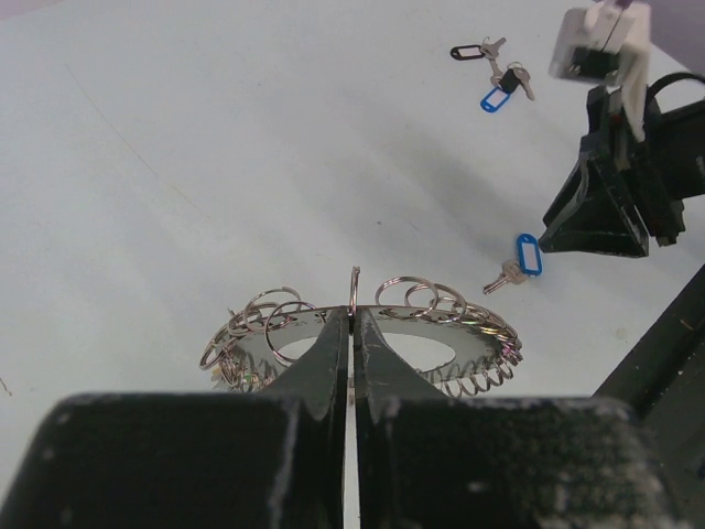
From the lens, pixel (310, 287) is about 393 mm away.
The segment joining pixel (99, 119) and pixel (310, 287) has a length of 288 mm.
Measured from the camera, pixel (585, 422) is 33 mm away.
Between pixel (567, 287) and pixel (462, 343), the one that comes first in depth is pixel (462, 343).
